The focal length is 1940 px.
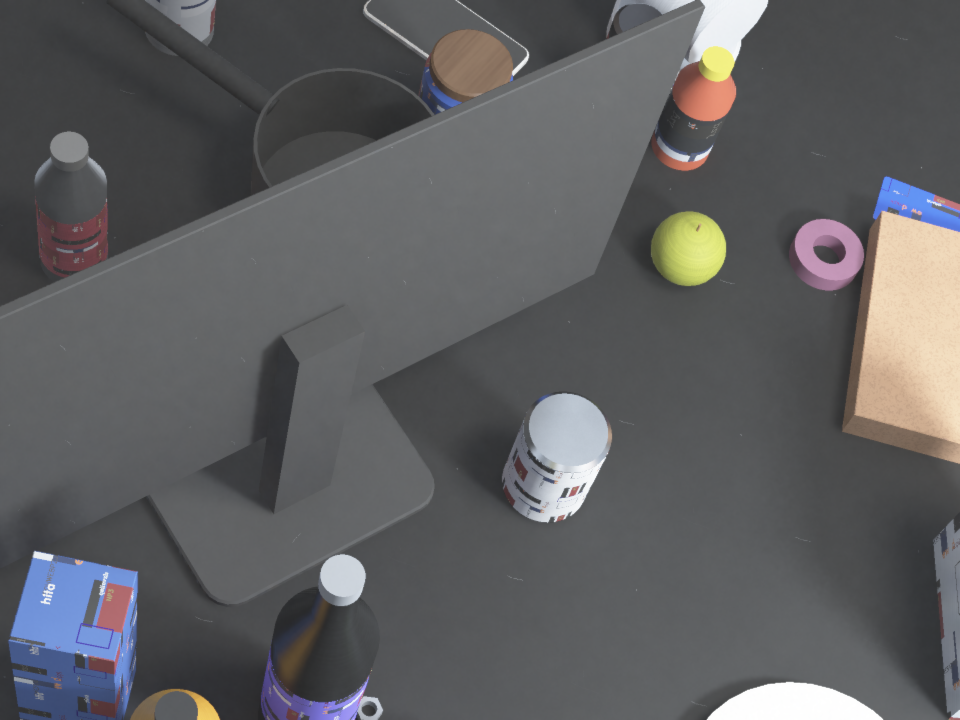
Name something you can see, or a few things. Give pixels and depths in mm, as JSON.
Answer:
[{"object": "card", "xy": [917, 205], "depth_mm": 1883}, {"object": "can", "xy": [556, 456], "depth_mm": 1567}]

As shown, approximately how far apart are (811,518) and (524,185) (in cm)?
47.1

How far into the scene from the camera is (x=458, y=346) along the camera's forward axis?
5.668 ft

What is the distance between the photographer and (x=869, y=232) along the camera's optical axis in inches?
73.13

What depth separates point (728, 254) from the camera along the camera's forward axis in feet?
5.975

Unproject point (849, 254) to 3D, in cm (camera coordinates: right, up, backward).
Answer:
(34.7, 9.9, -182.0)

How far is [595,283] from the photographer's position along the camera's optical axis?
1782 millimetres

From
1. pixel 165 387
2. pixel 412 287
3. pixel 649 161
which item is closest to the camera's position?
pixel 165 387

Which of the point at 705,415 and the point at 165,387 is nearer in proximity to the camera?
the point at 165,387

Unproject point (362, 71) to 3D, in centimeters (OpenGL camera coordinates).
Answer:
(-10.5, 25.9, -173.5)

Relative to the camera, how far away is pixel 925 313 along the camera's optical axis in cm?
178.2

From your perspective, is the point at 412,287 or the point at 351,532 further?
the point at 351,532

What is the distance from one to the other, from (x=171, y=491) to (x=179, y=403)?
0.783 feet

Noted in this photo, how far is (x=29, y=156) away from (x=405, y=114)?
1.121 feet

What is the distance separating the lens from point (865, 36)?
77.76 inches

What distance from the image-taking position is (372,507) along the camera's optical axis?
1.629 meters

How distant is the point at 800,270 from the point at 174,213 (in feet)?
1.909

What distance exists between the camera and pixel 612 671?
5.267ft
